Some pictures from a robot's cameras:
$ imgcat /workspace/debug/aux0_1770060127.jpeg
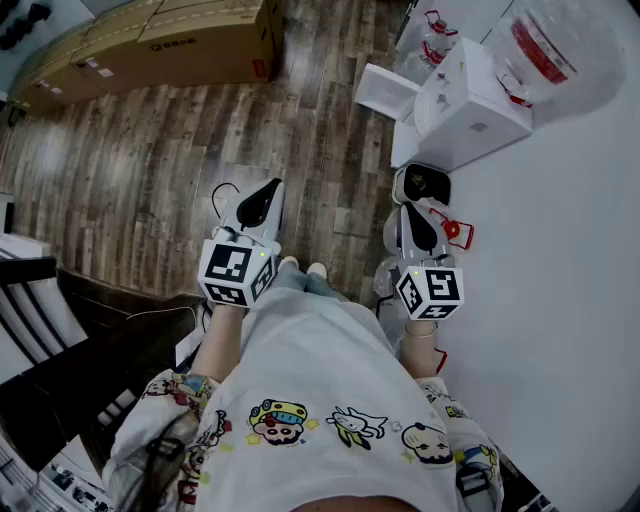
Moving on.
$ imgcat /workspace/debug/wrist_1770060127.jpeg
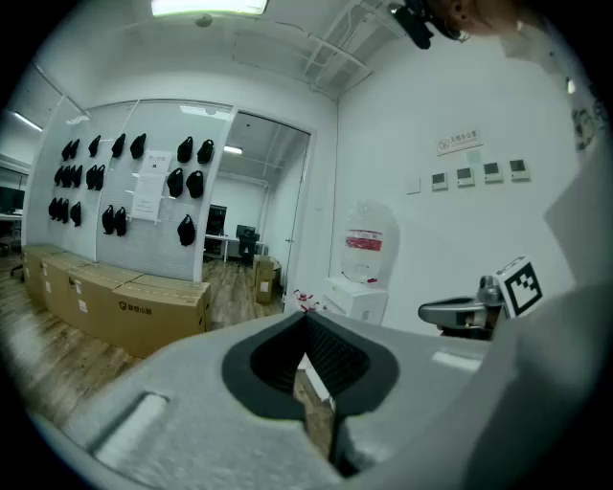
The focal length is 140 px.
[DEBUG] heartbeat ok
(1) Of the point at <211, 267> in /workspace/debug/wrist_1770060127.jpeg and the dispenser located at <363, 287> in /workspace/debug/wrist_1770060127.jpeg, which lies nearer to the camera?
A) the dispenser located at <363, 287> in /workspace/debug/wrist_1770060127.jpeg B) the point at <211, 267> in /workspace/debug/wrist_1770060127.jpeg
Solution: A
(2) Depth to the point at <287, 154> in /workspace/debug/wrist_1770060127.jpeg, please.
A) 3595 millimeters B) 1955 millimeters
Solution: A
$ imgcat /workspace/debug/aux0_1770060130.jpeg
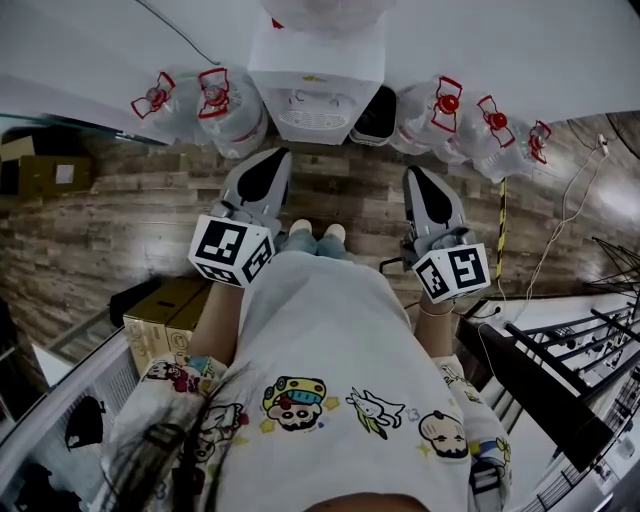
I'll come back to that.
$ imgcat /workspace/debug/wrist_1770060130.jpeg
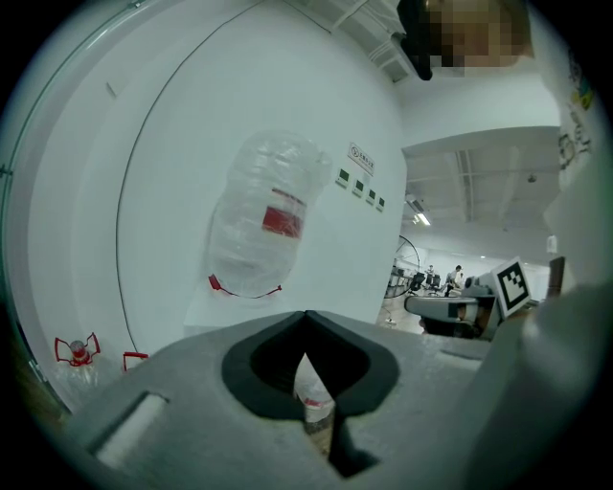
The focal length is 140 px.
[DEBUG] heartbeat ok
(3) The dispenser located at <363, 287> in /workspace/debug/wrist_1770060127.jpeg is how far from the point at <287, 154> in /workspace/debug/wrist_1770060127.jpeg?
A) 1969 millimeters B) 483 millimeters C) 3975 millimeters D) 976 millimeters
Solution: C
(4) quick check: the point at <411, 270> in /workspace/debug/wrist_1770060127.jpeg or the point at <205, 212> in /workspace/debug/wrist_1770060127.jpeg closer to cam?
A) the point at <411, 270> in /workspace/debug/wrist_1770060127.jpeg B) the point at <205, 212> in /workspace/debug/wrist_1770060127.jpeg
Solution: A
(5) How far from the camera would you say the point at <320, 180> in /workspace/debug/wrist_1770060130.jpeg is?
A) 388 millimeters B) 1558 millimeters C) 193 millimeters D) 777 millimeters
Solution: A
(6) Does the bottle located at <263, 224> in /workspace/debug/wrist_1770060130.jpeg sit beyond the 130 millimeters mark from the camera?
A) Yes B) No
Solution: A
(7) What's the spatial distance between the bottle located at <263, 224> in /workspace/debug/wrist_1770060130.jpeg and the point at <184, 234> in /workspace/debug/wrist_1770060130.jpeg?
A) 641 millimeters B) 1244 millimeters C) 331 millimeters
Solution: C
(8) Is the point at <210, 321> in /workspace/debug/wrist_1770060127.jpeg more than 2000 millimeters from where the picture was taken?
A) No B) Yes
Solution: A
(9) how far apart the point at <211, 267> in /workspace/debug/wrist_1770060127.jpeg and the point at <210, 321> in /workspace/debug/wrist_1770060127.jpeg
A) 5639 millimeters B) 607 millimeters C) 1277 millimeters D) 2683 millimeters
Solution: D
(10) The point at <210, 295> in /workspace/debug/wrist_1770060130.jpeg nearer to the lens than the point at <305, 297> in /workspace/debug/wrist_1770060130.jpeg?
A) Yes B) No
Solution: A
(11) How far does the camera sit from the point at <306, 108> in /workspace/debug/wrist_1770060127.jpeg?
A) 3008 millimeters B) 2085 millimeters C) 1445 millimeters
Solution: C
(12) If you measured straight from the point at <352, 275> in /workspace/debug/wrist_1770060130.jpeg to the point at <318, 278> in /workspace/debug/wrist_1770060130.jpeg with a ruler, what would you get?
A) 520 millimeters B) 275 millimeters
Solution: B
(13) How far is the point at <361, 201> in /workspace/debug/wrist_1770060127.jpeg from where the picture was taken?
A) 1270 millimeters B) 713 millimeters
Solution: B
